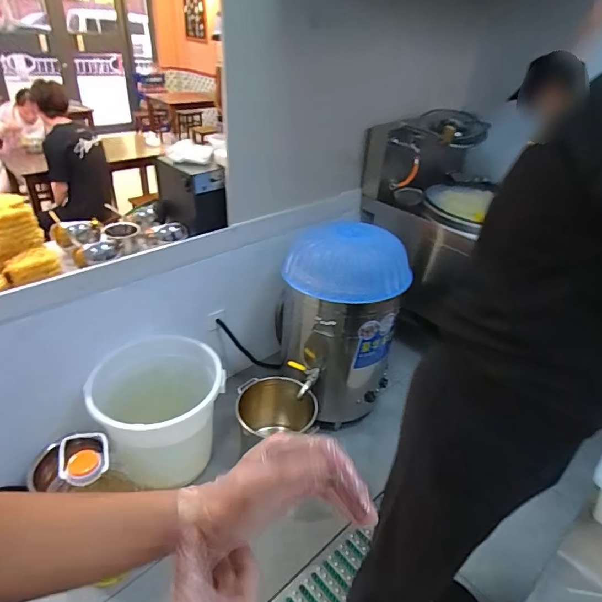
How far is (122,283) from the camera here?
155.8cm

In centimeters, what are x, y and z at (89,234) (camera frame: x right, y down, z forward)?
(-80.8, -25.4, 164.8)

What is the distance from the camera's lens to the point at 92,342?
62.09 inches

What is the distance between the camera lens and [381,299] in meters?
1.571

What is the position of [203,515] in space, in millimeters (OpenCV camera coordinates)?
(-77, 170, 341)

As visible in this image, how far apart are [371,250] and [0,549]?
4.754 ft

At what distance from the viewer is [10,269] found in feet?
4.527

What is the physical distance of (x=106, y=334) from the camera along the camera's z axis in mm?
1597

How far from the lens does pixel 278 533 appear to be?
1536mm

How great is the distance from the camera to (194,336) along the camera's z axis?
5.988 ft

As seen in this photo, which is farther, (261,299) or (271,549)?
(261,299)

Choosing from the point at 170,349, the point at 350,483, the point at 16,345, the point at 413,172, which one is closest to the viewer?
the point at 350,483

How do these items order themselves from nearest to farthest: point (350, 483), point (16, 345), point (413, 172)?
1. point (350, 483)
2. point (16, 345)
3. point (413, 172)

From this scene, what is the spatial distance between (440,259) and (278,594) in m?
1.693

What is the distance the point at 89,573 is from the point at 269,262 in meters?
1.714

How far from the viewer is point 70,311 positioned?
1.488 m

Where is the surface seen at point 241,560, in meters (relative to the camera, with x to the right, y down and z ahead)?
(-0.054, 0.233, 0.386)

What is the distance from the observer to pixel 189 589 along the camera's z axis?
328mm

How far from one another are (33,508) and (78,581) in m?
0.073

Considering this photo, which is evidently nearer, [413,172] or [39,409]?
[39,409]

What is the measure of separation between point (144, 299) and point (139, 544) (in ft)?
4.501

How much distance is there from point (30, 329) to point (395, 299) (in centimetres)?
127.7
